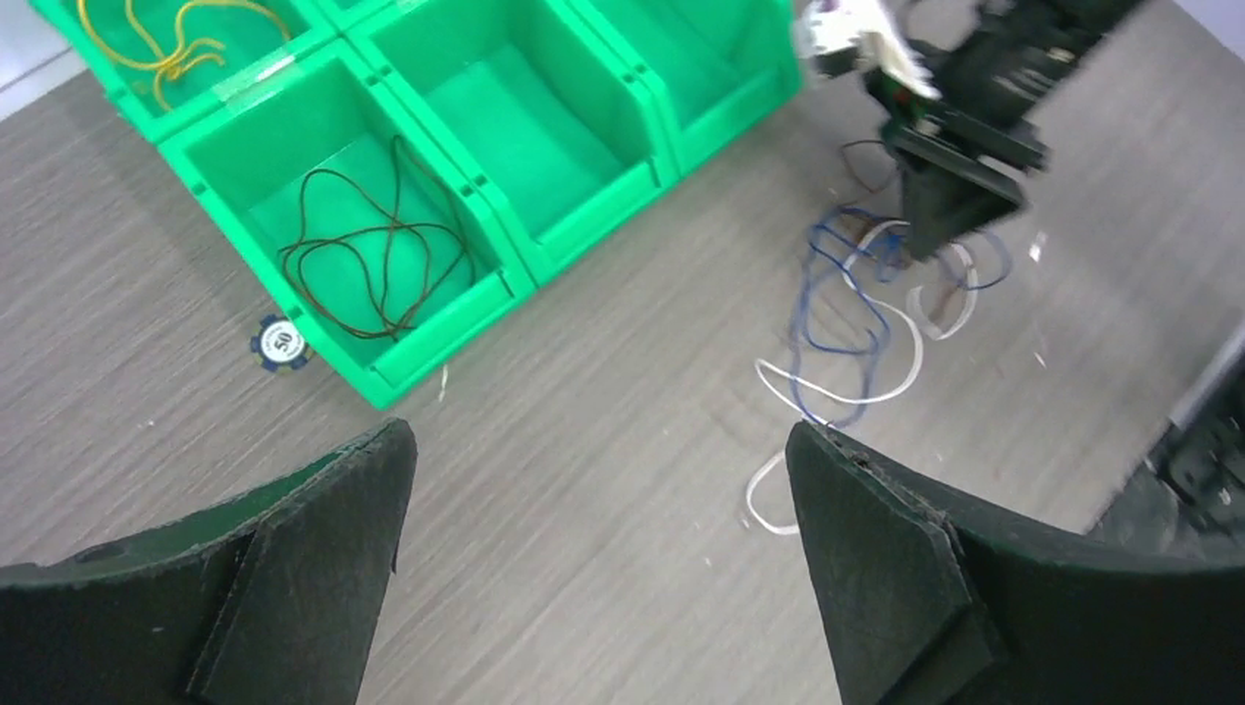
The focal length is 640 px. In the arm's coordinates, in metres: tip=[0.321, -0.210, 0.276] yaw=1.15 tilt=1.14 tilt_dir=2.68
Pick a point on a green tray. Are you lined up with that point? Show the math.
Green tray: at (711, 47)
Where the gripper would land if it went straight down: (577, 491)
Gap right in the picture ≈ 0.096 m
Gap up in the picture ≈ 0.332 m
Picture right, in the arm's axes = (cos(yaw), sin(yaw)) = (cos(1.15), sin(1.15)) = (0.408, 0.913)
Picture up, in the arm's axes = (-sin(yaw), cos(yaw)) = (-0.913, 0.408)
Move = gap right × picture right + gap up × picture up = 0.096 × (0.408, 0.913) + 0.332 × (-0.913, 0.408) = (-0.264, 0.223) m
Target = tip + move = (0.321, -0.210) + (-0.264, 0.223) = (0.057, 0.013) m
Distance to move = √((-0.264)² + 0.223²) = 0.346 m
Lined up (within 0.02 m)? 0.346 ≥ 0.02, so no
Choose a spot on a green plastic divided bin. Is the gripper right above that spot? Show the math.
Green plastic divided bin: at (326, 121)
Where the gripper would land if it went straight down: (577, 491)
Gap right in the picture ≈ -0.167 m
Gap up in the picture ≈ 0.228 m
Picture right, in the arm's axes = (cos(yaw), sin(yaw)) = (cos(1.15), sin(1.15)) = (0.408, 0.913)
Picture up, in the arm's axes = (-sin(yaw), cos(yaw)) = (-0.913, 0.408)
Move = gap right × picture right + gap up × picture up = -0.167 × (0.408, 0.913) + 0.228 × (-0.913, 0.408) = (-0.276, -0.059) m
Target = tip + move = (0.321, -0.210) + (-0.276, -0.059) = (0.045, -0.269) m
Distance to move = √((-0.276)² + (-0.059)²) = 0.282 m
Lined up (within 0.02 m)? 0.282 ≥ 0.02, so no
